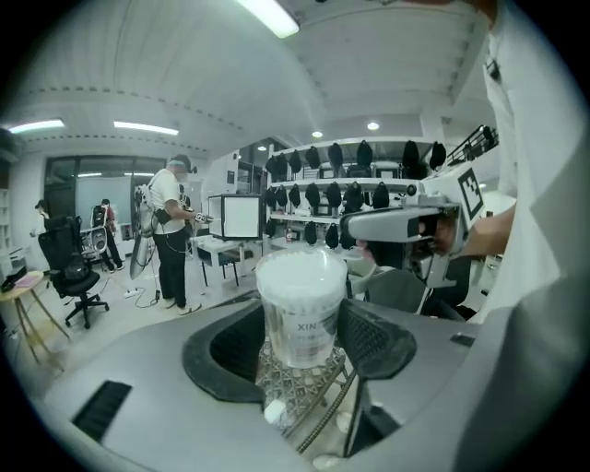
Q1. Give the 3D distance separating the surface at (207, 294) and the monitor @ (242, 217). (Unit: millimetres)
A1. approx 1245 mm

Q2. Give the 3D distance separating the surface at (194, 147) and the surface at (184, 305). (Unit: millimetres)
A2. approx 4274 mm

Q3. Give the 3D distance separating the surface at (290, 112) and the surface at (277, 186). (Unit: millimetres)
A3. approx 1590 mm

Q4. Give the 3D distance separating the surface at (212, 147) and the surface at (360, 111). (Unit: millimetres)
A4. approx 3903 mm

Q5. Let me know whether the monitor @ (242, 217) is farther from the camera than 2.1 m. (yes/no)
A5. no

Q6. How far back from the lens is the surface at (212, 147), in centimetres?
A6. The camera is 330.4 cm from the surface at (212, 147).

